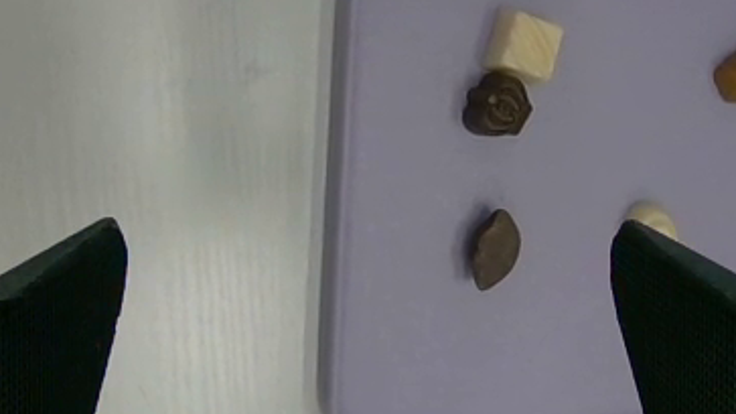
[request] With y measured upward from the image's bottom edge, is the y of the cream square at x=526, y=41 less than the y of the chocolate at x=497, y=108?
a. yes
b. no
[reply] b
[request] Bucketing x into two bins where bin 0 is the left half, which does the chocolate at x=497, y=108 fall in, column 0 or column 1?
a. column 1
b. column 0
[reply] a
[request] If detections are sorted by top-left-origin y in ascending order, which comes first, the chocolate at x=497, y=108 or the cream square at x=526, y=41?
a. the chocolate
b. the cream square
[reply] b
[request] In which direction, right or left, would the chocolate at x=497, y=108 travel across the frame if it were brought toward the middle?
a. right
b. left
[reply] b
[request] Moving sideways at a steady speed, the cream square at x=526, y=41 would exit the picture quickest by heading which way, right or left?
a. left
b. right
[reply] b
